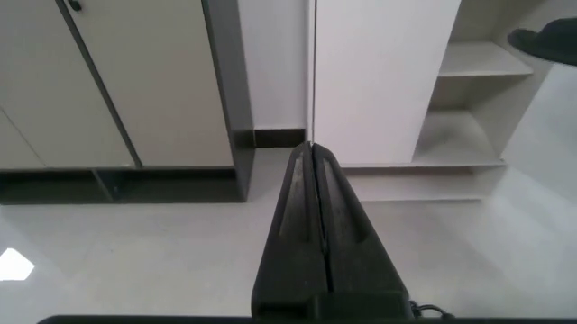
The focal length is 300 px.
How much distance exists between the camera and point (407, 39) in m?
0.448

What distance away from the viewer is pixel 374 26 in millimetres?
438

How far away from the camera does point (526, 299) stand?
0.514 meters

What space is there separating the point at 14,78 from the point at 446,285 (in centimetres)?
86.1

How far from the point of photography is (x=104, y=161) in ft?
2.033

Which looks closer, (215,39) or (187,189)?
(215,39)

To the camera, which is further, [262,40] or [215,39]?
[262,40]

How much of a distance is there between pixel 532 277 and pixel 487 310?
126 mm

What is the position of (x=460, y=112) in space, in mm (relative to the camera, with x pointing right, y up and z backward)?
(419, 130, -693)

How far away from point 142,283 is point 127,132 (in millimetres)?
295

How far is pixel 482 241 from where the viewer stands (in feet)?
1.969

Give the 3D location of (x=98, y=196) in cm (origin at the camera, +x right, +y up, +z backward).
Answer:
(-45.0, -7.2, -70.5)

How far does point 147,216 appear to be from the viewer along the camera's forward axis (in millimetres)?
685

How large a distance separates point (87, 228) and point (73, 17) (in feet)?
1.481

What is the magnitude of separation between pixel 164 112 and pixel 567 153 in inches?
27.36

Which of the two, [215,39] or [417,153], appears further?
[417,153]

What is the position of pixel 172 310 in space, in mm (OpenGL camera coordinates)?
(-206, -263, -535)

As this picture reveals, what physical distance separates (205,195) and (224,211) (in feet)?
0.193

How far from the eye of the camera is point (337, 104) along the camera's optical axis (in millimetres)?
524

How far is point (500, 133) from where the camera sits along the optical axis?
0.582 metres

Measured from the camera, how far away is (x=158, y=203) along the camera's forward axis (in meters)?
0.709
